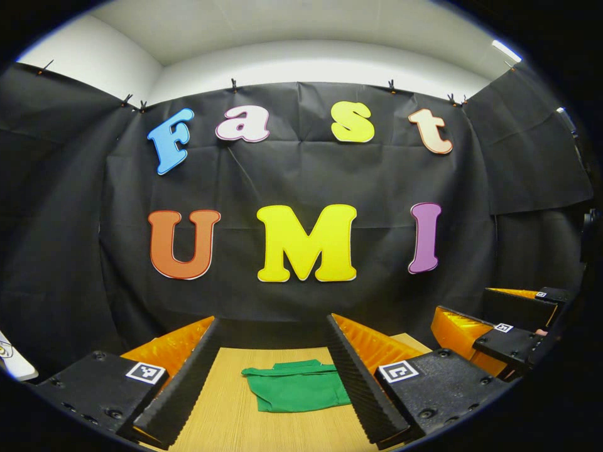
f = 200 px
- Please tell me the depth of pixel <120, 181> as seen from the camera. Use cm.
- 58.8cm.
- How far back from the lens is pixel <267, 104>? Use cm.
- 71.2cm.
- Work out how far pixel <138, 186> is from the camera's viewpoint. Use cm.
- 62.2cm.
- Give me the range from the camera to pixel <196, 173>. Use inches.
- 26.3in.
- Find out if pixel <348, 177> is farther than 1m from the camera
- No.
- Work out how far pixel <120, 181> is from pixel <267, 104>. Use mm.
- 753mm.
